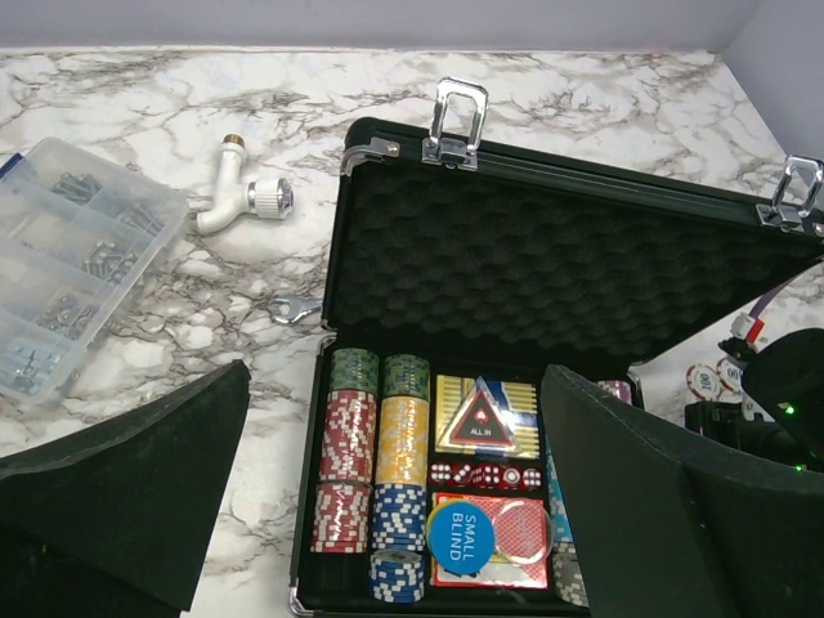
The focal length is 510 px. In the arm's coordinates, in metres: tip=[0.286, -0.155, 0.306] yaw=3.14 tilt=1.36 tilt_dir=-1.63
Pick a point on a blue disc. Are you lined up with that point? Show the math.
Blue disc: at (461, 533)
Spot straight below the gripper: (329, 493)
Error right in the picture ~ 0.099 m
Error up in the picture ~ -0.025 m
Picture right, in the arm's axes = (cos(yaw), sin(yaw)) = (cos(3.14), sin(3.14)) = (-1.000, 0.002)
Picture up, in the arm's axes = (-sin(yaw), cos(yaw)) = (-0.002, -1.000)
Move = error right * picture right + error up * picture up = 0.099 * (-1.000, 0.002) + (-0.025) * (-0.002, -1.000) = (-0.099, 0.025) m
Target = tip + move = (0.286, -0.155) + (-0.099, 0.025) = (0.187, -0.130) m
Distance to move = sqrt((-0.099)**2 + 0.025**2) = 0.102 m
Lined up (within 0.02 m)? 0.102 >= 0.02, so no
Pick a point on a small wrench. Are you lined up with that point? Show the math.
Small wrench: at (299, 308)
Spot straight below the gripper: (329, 493)
Error right in the picture ~ -0.036 m
Error up in the picture ~ 0.165 m
Picture right, in the arm's axes = (cos(yaw), sin(yaw)) = (cos(3.14), sin(3.14)) = (-1.000, 0.002)
Picture up, in the arm's axes = (-sin(yaw), cos(yaw)) = (-0.002, -1.000)
Move = error right * picture right + error up * picture up = -0.036 * (-1.000, 0.002) + 0.165 * (-0.002, -1.000) = (0.036, -0.165) m
Target = tip + move = (0.286, -0.155) + (0.036, -0.165) = (0.322, -0.320) m
Distance to move = sqrt(0.036**2 + (-0.165)**2) = 0.169 m
Lined up (within 0.02 m)? 0.169 >= 0.02, so no
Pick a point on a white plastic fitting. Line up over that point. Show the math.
White plastic fitting: at (264, 198)
Spot straight below the gripper: (329, 493)
Error right in the picture ~ -0.078 m
Error up in the picture ~ 0.258 m
Picture right, in the arm's axes = (cos(yaw), sin(yaw)) = (cos(3.14), sin(3.14)) = (-1.000, 0.002)
Picture up, in the arm's axes = (-sin(yaw), cos(yaw)) = (-0.002, -1.000)
Move = error right * picture right + error up * picture up = -0.078 * (-1.000, 0.002) + 0.258 * (-0.002, -1.000) = (0.077, -0.258) m
Target = tip + move = (0.286, -0.155) + (0.077, -0.258) = (0.363, -0.413) m
Distance to move = sqrt(0.077**2 + (-0.258)**2) = 0.269 m
Lined up before moving (within 0.02 m)? 0.269 >= 0.02, so no
